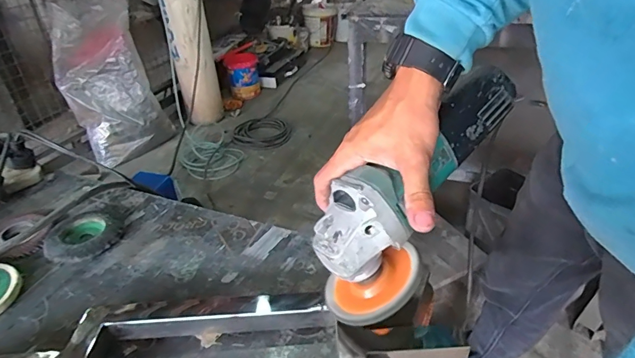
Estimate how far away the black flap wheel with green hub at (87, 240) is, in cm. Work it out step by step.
Endpoints: (42, 250), (123, 223)
True size ≈ 10.9 cm
Apparent size = √((123 - 42)² + (250 - 223)²) = 85 px
Focal length ≈ 430 px
Depth = focal length · true size / apparent size = 430 · 10.9 / 85 = 55.1 cm
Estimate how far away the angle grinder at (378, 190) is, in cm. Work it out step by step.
Endpoints: (485, 68), (363, 326)
True size ≈ 26.1 cm
Apparent size = √((485 - 363)² + (326 - 68)²) = 285 px
Depth = focal length · true size / apparent size = 430 · 26.1 / 285 = 39.4 cm
